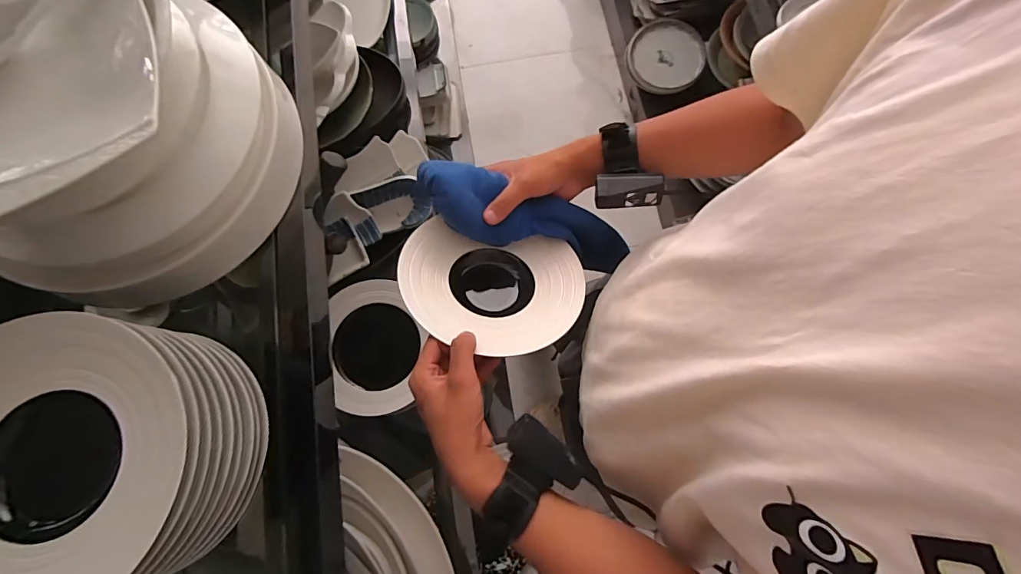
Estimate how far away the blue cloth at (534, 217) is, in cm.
49.4
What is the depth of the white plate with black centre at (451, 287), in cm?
46.1
